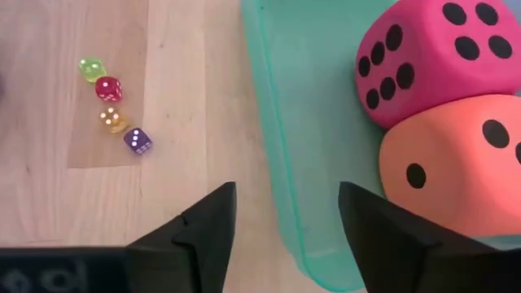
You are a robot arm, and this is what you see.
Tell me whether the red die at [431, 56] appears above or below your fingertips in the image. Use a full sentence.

The red die at [431, 56] appears above the fingertips in the image.

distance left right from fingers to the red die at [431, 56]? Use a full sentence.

The lateral move that lines the hand up with the red die at [431, 56] is 9.2 centimeters to the right.

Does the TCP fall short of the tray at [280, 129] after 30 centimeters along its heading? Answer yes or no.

no

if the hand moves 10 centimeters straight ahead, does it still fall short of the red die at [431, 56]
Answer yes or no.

no

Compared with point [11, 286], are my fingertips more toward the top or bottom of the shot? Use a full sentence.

The fingertips are nearer the top of the shot than point [11, 286].

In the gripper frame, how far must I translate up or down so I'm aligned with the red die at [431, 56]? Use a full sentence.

For the arm to point straight at the red die at [431, 56], its up/down shift in the gripper's own frame is 5.2 centimeters up.

